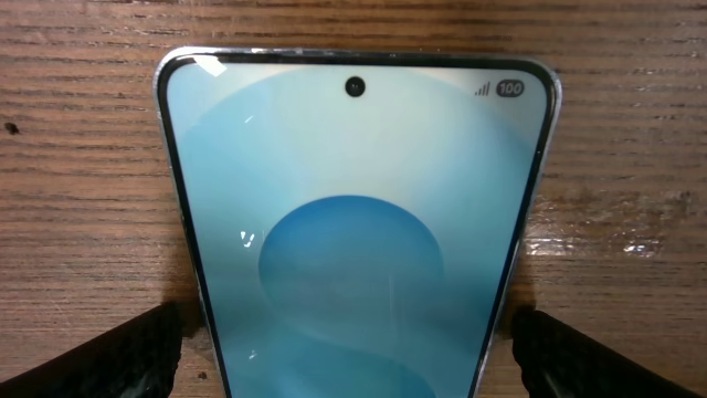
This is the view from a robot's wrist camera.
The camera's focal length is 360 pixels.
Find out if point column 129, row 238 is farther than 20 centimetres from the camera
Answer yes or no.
no
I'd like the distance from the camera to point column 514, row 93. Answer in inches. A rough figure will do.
3 inches
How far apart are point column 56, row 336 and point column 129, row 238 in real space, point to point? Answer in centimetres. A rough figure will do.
5 centimetres
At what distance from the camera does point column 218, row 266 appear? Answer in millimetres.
84 millimetres
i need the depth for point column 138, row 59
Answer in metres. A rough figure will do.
0.07 metres
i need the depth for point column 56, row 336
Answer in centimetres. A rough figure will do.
10 centimetres
